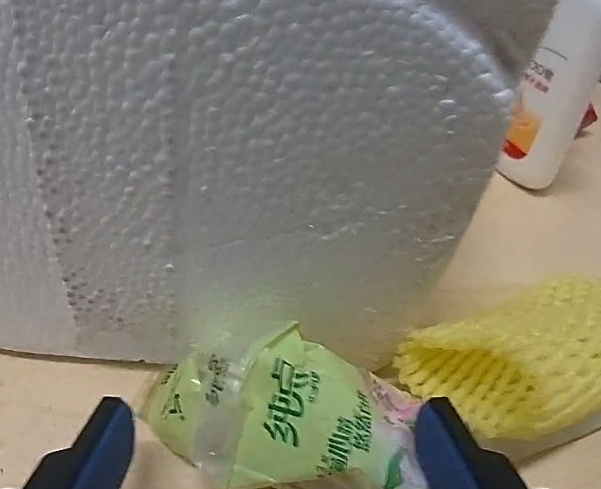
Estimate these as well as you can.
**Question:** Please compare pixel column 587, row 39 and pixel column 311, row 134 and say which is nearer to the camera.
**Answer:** pixel column 311, row 134

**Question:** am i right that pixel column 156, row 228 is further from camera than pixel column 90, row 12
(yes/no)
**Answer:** yes

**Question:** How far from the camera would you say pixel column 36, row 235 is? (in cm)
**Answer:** 10.0 cm

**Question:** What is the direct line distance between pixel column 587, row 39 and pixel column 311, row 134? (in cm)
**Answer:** 19.3 cm

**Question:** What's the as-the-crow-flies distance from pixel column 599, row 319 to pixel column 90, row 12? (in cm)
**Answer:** 15.2 cm

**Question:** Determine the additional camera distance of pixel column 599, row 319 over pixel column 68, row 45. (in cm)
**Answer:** 5.8 cm

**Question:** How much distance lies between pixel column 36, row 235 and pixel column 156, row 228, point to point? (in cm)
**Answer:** 3.0 cm

